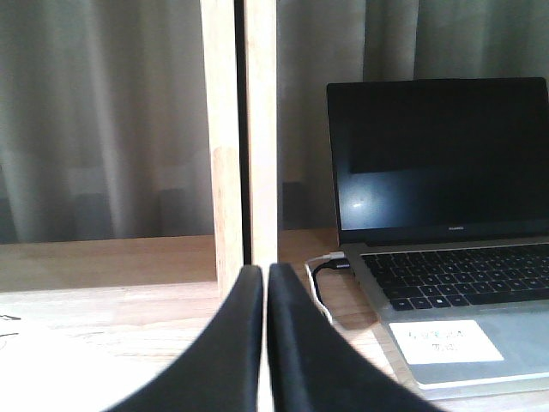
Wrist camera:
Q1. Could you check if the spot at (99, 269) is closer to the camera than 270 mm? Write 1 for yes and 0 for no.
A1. 0

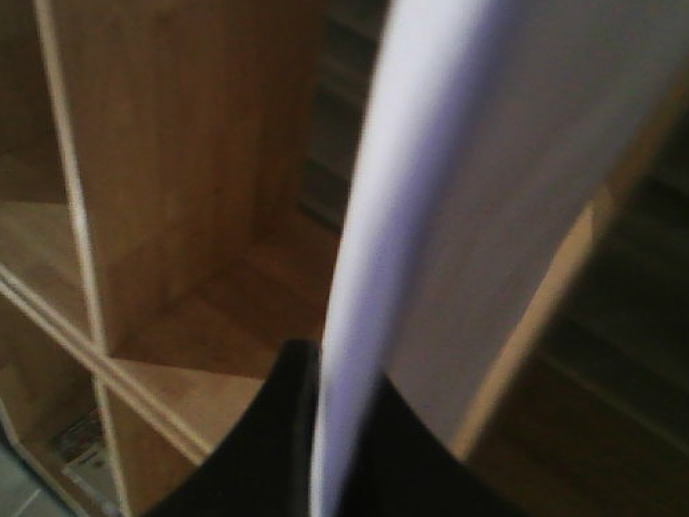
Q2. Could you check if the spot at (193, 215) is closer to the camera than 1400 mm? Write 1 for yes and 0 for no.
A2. 1

